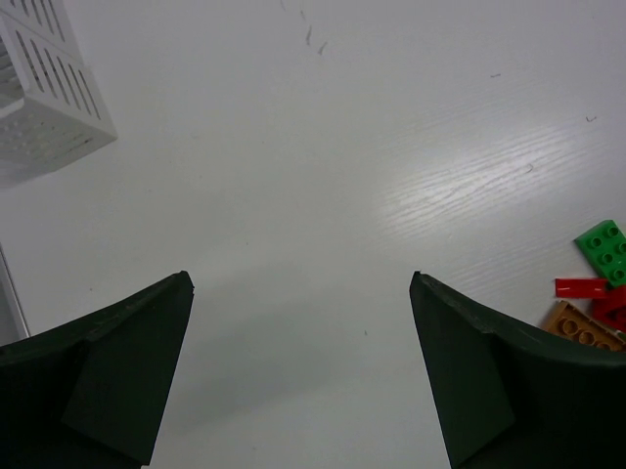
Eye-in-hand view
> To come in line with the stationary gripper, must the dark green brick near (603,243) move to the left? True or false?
True
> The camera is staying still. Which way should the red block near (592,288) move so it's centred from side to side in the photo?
Left
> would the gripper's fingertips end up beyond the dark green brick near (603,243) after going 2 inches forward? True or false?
False
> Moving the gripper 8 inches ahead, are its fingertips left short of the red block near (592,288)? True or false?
False
